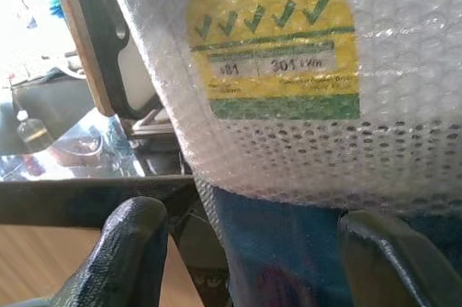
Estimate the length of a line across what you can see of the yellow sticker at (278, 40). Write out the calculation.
Real size ≈ 7.9 cm
Opposite edges: (189, 40), (355, 40)
Size in pixels = 355 − 189 = 166 px
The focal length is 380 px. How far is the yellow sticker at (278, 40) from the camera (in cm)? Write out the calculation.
Distance = focal length × real size ÷ size in pixels = 380 × 7.9 ÷ 166 = 18.1 cm
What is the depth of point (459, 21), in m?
0.137
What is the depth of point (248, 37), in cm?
17.2
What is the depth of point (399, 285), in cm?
7.0
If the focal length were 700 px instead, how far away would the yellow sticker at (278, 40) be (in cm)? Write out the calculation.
Distance = focal length × real size ÷ size in pixels = 700 × 7.9 ÷ 166 = 33.3 cm
